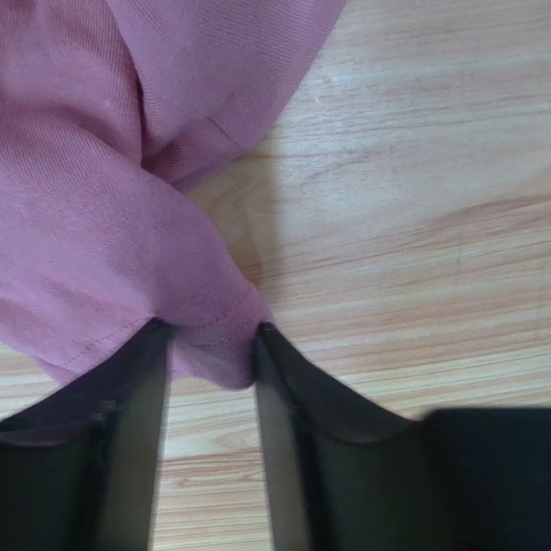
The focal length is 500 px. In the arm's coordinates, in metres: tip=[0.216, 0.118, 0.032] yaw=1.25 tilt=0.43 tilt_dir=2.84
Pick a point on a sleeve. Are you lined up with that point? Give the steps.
Sleeve: pixel (216, 333)
Spot straight below the gripper: (208, 330)
Error right in the picture ~ 0.003 m
Error up in the picture ~ 0.004 m
Picture right, in the arm's axes = (cos(yaw), sin(yaw)) = (cos(1.25), sin(1.25)) = (0.315, 0.949)
Picture up, in the arm's axes = (-sin(yaw), cos(yaw)) = (-0.949, 0.315)
Move = error right * picture right + error up * picture up = 0.003 * (0.315, 0.949) + 0.004 * (-0.949, 0.315) = (-0.003, 0.004) m
Goal = tip + move = (0.216, 0.118) + (-0.003, 0.004) = (0.213, 0.122) m
Distance to move = sqrt((-0.003)**2 + 0.004**2) = 0.005 m
Lined up (within 0.02 m)? 0.005 < 0.02, so yes
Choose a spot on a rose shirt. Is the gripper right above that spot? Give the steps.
Rose shirt: pixel (37, 194)
Spot straight below the gripper: (208, 330)
Error right in the picture ~ -0.041 m
Error up in the picture ~ 0.045 m
Picture right, in the arm's axes = (cos(yaw), sin(yaw)) = (cos(1.25), sin(1.25)) = (0.315, 0.949)
Picture up, in the arm's axes = (-sin(yaw), cos(yaw)) = (-0.949, 0.315)
Move = error right * picture right + error up * picture up = -0.041 * (0.315, 0.949) + 0.045 * (-0.949, 0.315) = (-0.056, -0.025) m
Goal = tip + move = (0.216, 0.118) + (-0.056, -0.025) = (0.160, 0.093) m
Distance to move = sqrt((-0.056)**2 + (-0.025)**2) = 0.061 m
Lined up (within 0.02 m)? 0.061 >= 0.02, so no
